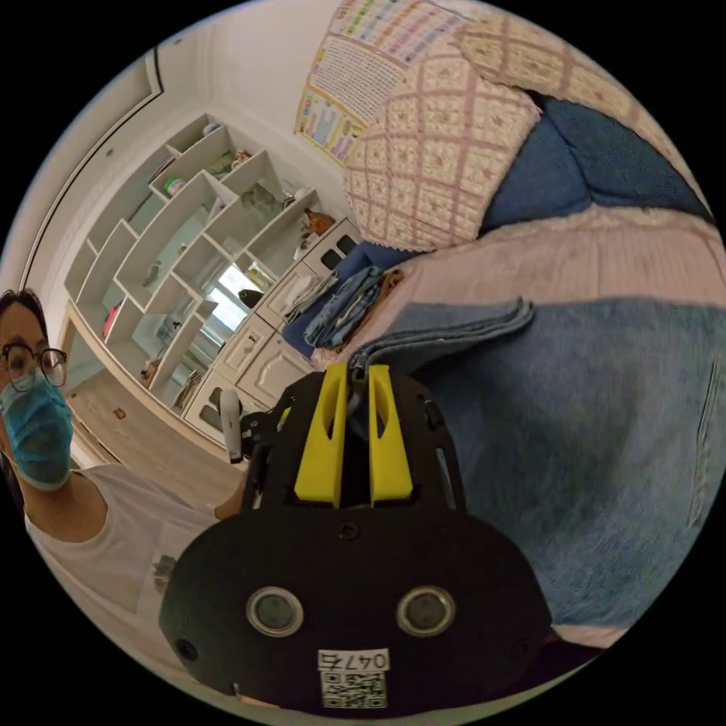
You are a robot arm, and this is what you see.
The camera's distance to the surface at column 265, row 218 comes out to 200 cm.
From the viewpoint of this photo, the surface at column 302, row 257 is 141 cm away.
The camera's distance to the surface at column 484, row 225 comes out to 50 cm.
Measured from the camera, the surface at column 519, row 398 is 21 cm away.
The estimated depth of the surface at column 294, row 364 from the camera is 159 cm.
